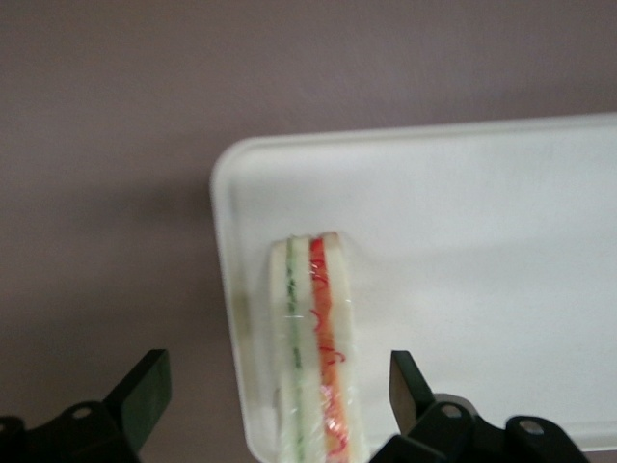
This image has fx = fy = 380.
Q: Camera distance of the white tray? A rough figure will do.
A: 273 mm
